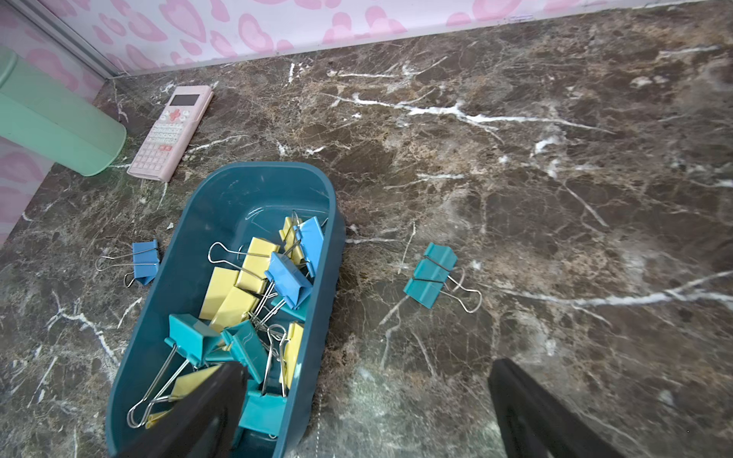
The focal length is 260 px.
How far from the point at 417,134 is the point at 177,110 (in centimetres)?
38.7

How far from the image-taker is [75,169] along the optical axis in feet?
1.415

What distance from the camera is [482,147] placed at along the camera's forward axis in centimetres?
26.8

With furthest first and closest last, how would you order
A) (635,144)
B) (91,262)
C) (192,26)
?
(192,26), (91,262), (635,144)

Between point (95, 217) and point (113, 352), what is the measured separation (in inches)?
8.69

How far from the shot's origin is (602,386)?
0.182m

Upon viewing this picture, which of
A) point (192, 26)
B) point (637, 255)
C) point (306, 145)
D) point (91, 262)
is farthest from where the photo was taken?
point (192, 26)

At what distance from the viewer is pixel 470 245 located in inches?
9.36

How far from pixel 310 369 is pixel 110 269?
1.137ft

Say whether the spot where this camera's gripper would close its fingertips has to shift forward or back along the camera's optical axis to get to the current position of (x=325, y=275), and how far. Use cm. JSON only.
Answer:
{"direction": "forward", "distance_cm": 12.2}

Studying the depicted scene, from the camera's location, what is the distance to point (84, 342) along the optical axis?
0.321 m

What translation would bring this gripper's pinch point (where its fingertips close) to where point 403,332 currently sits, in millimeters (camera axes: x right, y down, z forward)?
(35, 34, 133)

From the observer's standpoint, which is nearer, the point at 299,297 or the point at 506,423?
the point at 506,423

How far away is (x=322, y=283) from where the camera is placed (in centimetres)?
19.7

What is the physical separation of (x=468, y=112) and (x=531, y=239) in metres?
0.148

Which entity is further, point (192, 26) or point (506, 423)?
point (192, 26)

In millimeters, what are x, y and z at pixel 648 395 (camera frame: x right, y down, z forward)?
(194, 105, 174)

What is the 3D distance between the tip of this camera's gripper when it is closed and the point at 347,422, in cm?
15.8

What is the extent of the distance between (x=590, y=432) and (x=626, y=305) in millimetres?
195

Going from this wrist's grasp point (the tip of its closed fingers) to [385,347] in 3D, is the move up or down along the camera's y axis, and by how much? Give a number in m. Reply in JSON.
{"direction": "down", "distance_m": 0.047}

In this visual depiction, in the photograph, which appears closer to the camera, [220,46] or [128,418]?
[128,418]

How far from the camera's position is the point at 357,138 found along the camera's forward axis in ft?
1.039

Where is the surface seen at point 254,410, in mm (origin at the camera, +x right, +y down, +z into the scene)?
(-95, 147, 223)

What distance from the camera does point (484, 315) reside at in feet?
0.709

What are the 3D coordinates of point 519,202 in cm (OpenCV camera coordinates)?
(14.6, -2.4, 23.9)

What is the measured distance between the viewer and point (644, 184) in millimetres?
217

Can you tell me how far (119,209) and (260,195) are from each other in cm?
27.1
